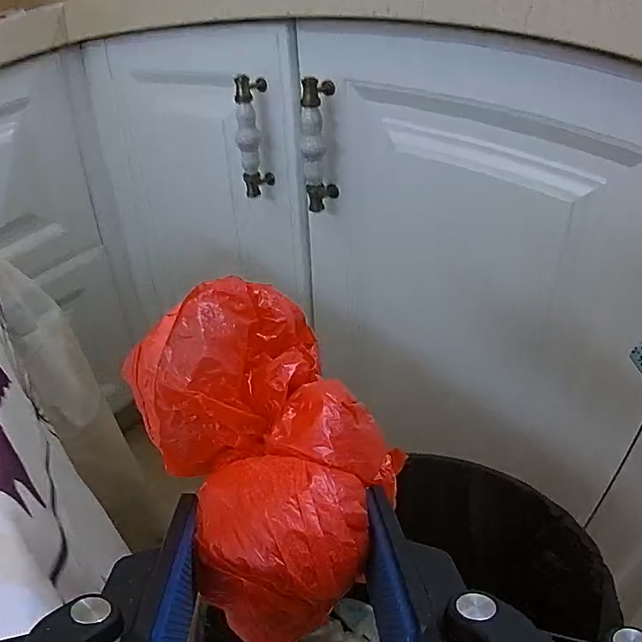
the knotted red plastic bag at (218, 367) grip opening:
0.035 metres
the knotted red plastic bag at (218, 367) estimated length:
0.052 metres
